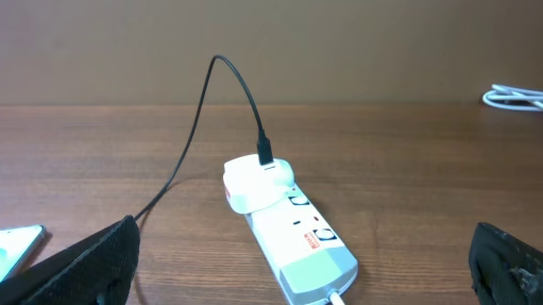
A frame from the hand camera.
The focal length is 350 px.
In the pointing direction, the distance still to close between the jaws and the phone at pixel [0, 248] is 0.172 meters.
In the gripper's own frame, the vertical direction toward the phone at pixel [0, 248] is down.
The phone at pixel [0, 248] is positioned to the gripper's left.
